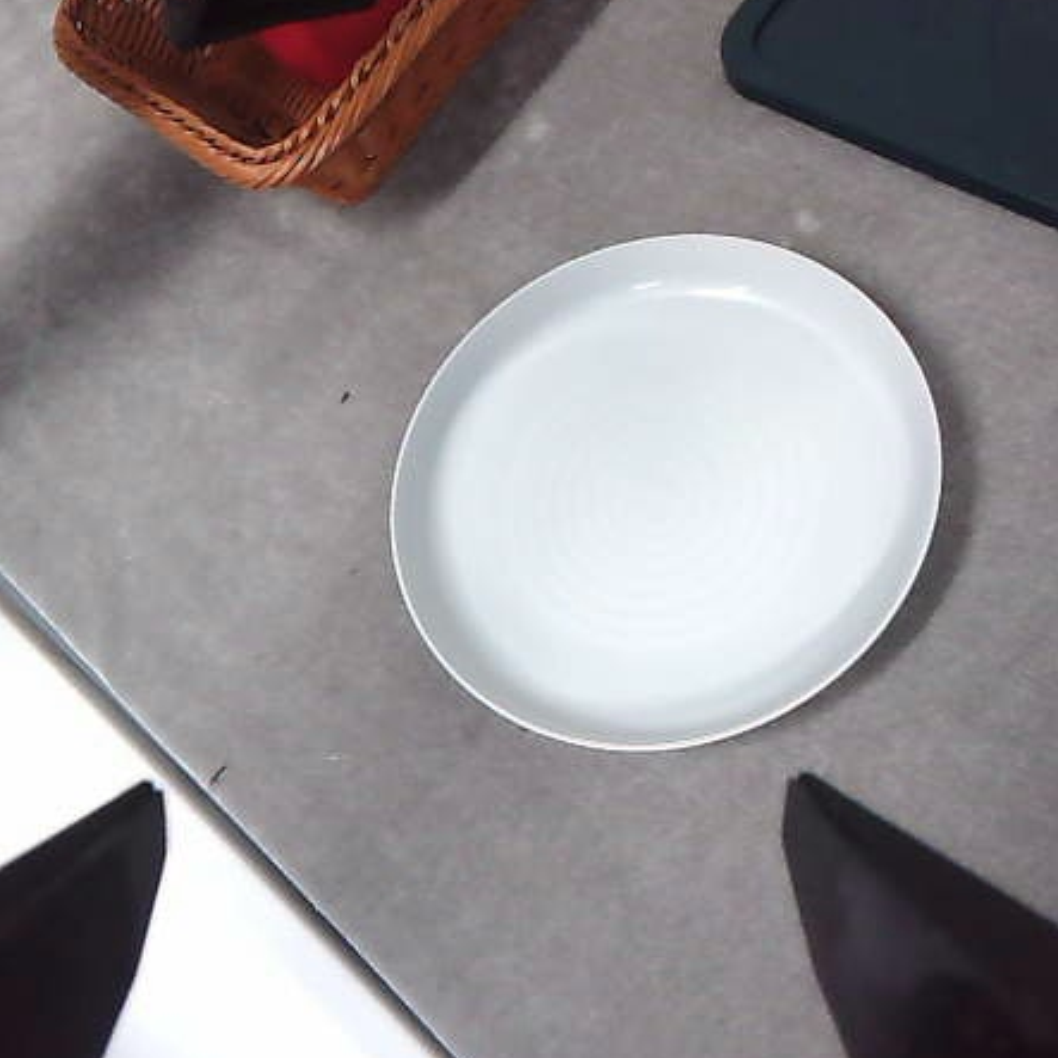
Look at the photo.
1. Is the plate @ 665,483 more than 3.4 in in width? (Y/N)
Y
